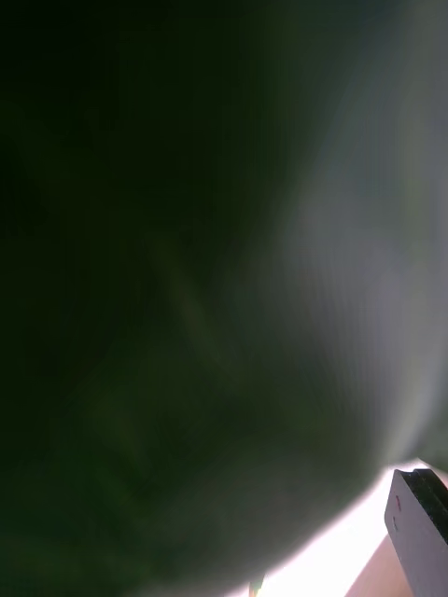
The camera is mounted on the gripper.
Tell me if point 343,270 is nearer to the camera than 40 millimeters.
nope

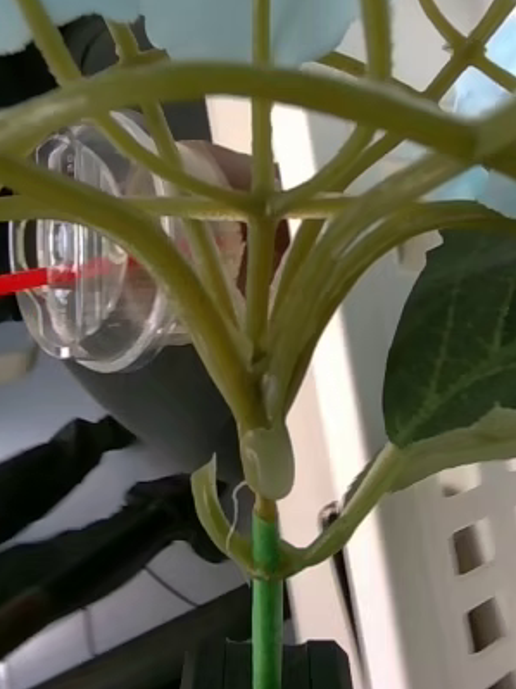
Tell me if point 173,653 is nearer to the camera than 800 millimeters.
yep

